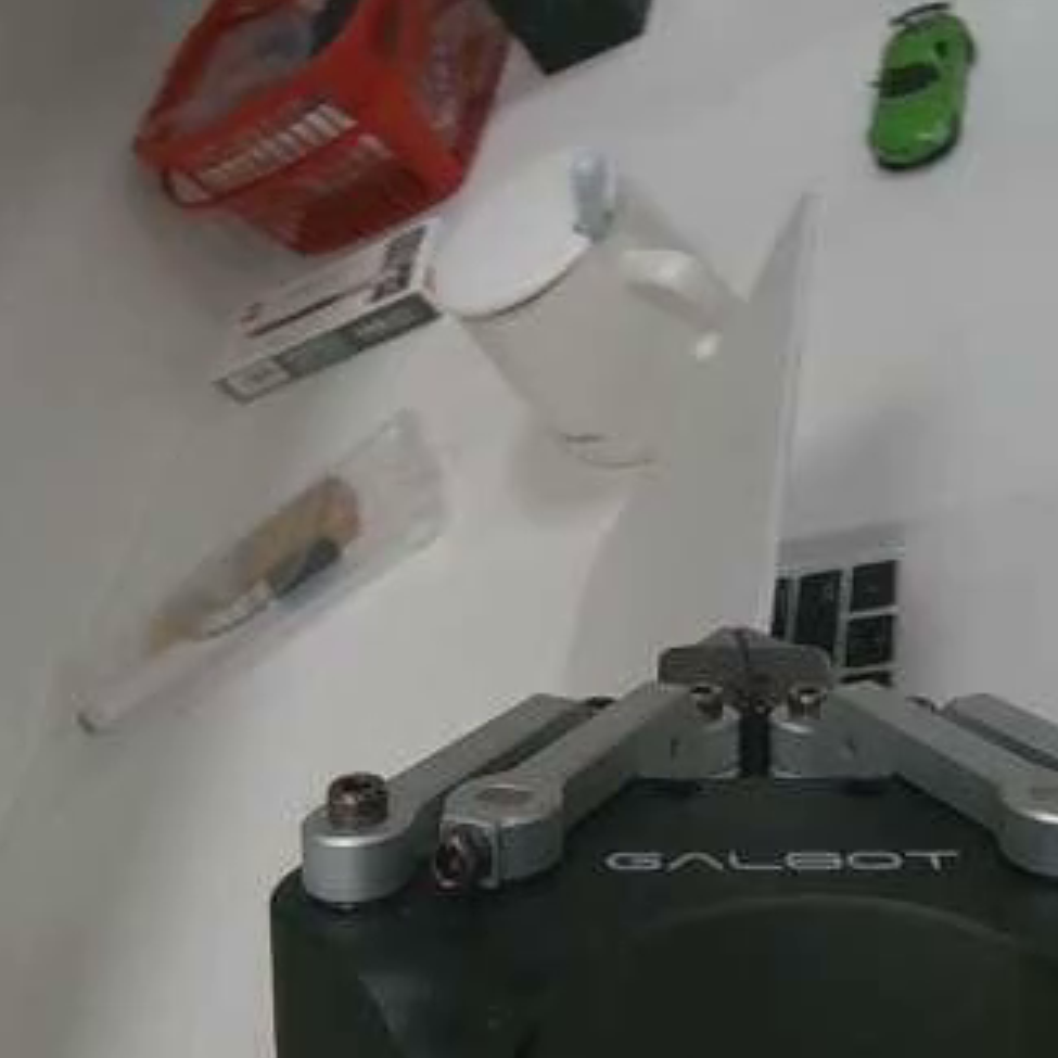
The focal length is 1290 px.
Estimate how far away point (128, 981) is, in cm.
48.2
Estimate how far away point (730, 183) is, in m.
0.597
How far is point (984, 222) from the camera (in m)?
0.488
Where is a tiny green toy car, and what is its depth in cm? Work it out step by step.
Location: (919, 96)
Endpoints: (881, 79), (964, 95)
Apparent size = √((964 - 881)² + (95 - 79)²) = 85 px
True size ≈ 3.5 cm
Distance from the camera = focal length · true size / apparent size = 1290 · 3.5 / 85 = 53.1 cm
